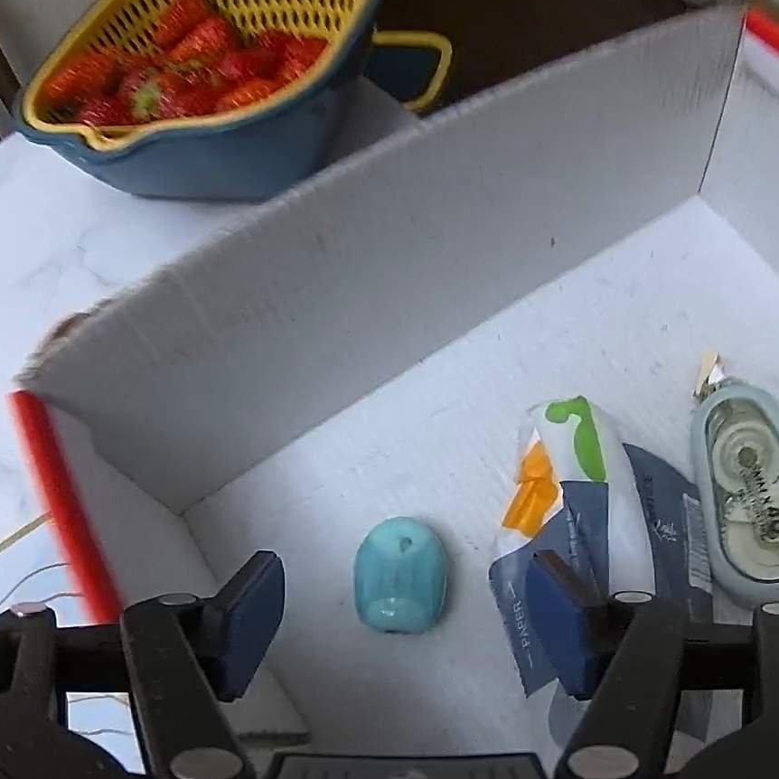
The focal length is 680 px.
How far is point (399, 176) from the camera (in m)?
0.18
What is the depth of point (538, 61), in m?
1.45
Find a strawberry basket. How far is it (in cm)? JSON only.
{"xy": [223, 71], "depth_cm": 27.5}
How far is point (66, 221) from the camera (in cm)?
33.4
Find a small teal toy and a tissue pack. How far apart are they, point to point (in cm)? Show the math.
Small teal toy: at (400, 572), depth ≈ 21.0 cm
Tissue pack: at (602, 505), depth ≈ 17.9 cm
Difference across the image ≈ 6.1 cm
Depth difference = 21.0 - 17.9 = 3.1 cm
Straight-line distance = sqrt(difference across the image^2 + depth difference^2) = sqrt(6.1^2 + 3.1^2) = 6.8 cm
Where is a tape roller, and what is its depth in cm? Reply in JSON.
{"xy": [767, 497], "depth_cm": 20.3}
